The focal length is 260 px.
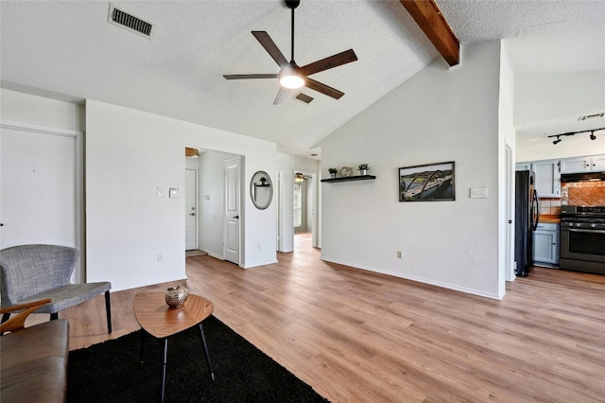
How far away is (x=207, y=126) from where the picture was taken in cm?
424

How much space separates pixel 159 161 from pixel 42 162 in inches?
50.2

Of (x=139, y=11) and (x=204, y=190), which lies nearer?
(x=139, y=11)

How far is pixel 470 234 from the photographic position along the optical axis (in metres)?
3.42

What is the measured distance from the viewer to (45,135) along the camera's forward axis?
322 cm

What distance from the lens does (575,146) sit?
4.61 meters

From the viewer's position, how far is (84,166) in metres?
3.40

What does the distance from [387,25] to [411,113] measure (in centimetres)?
140

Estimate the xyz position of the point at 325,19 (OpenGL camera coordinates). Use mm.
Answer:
(248, 1951, -2760)

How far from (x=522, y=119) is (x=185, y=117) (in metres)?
5.11

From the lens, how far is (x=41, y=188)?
3.18 m

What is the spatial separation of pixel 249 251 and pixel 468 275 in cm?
347

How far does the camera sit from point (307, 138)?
17.1ft

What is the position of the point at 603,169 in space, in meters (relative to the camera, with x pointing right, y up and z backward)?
(5.07, 0.53, -4.33)

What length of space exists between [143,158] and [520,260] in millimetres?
5904

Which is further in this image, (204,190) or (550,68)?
(204,190)

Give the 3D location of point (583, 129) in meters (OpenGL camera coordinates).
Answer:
(4.52, 1.16, -4.14)

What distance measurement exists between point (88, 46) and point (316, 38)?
2.34m

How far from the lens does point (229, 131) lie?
450cm

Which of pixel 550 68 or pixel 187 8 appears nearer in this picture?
pixel 187 8

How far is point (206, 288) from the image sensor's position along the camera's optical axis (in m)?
3.59

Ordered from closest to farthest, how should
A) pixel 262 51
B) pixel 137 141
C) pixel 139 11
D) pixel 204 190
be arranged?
pixel 139 11 < pixel 262 51 < pixel 137 141 < pixel 204 190

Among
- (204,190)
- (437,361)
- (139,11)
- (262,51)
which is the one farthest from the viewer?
(204,190)
